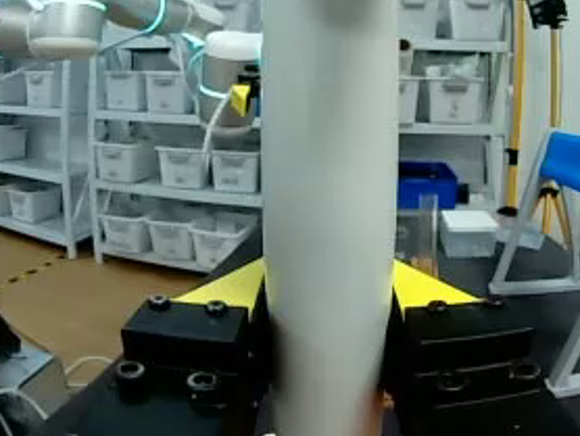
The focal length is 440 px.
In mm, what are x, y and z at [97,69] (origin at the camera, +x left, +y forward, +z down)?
(1279, 2558, -890)

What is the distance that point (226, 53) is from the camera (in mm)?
663

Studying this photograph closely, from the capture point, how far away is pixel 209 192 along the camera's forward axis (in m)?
2.409

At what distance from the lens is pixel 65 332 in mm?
1827

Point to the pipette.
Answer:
(328, 201)

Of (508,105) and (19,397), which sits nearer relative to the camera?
(19,397)

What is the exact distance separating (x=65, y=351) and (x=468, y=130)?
2134 mm

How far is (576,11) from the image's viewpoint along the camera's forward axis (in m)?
2.144

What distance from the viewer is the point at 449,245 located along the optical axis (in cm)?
83.9

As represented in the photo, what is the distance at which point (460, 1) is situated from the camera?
184.0cm

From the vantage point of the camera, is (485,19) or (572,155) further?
(485,19)

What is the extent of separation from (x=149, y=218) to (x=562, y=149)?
2356 mm

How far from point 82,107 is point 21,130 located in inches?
28.82

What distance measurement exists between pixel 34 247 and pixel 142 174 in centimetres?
106.7

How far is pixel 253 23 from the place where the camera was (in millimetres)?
2295

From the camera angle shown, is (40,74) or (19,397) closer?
(19,397)

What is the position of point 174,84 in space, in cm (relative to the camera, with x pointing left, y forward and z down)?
(64.7, 228.3, -70.6)

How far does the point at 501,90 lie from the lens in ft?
7.309
